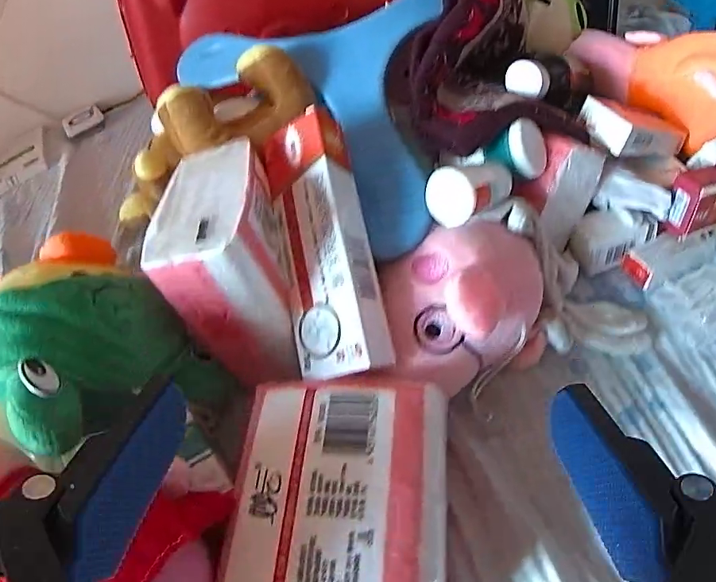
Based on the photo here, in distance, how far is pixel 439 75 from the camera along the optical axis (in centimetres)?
27.6

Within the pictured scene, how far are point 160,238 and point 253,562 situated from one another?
0.464ft

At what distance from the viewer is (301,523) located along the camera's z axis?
174mm

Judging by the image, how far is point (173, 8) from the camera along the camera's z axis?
0.36m

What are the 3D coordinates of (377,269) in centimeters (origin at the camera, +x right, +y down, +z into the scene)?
(1.0, -1.1, 24.8)

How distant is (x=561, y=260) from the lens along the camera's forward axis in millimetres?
274

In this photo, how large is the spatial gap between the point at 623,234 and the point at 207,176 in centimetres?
25.9

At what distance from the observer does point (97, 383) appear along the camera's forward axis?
0.19 m

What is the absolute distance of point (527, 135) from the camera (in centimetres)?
25.2

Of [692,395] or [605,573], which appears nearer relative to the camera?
[605,573]

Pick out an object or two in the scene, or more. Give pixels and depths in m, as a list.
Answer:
- pink tissue pack (338, 507): 0.176 m
- pink plush pig (469, 299): 0.213 m
- green plush dinosaur (61, 331): 0.183 m

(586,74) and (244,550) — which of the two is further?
(586,74)

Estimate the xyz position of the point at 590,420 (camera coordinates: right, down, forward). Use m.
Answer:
(0.049, 0.028, 0.093)

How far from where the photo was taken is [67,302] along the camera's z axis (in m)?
0.19

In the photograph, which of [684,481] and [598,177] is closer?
[684,481]

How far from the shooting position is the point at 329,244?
0.23m

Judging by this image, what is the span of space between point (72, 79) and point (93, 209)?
32.2 centimetres

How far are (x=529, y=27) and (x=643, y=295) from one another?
0.27 m
